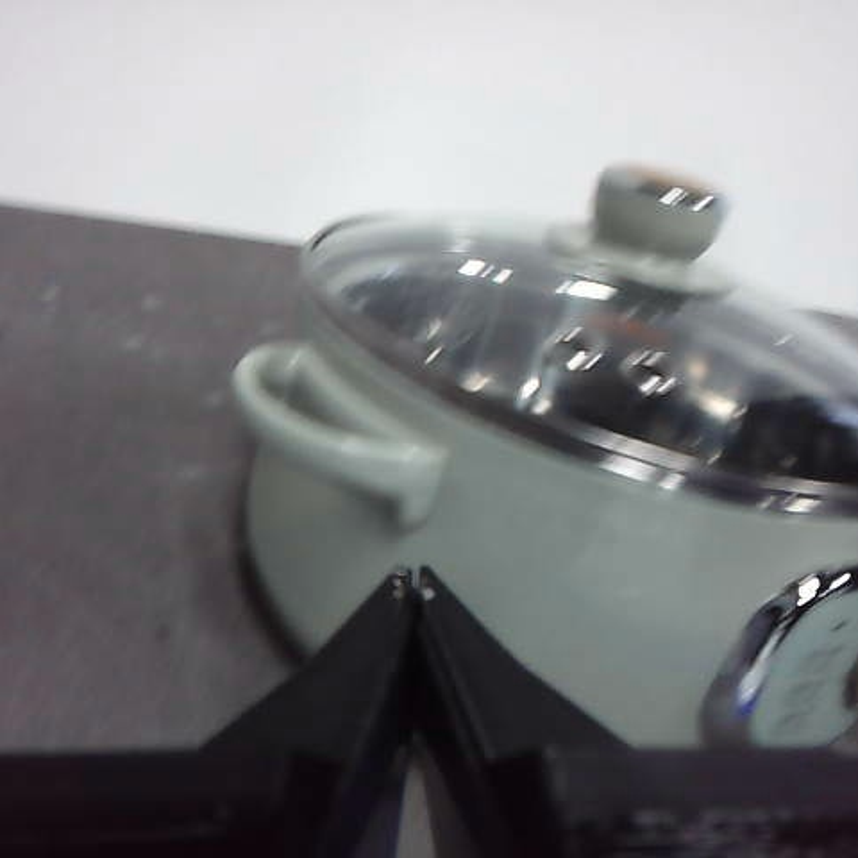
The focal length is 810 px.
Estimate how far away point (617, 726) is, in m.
0.25
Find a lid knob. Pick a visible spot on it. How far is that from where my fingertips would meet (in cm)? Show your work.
Where the fingertips would meet: pixel (411, 594), depth: about 13.3 cm
Lid knob: pixel (658, 213), depth: about 27.0 cm
Ahead = object depth - fingertip depth = 27.0 - 13.3 = 13.7 cm
Right of the fingertips: about 8.2 cm
Down from the fingertips: about -9.9 cm
Straight-line distance = sqrt(ahead^2 + right^2 + down^2) = sqrt(13.7^2 + 8.2^2 + (-9.9)^2) = 18.8 cm
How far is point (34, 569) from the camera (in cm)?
32.3
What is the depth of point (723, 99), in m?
0.89
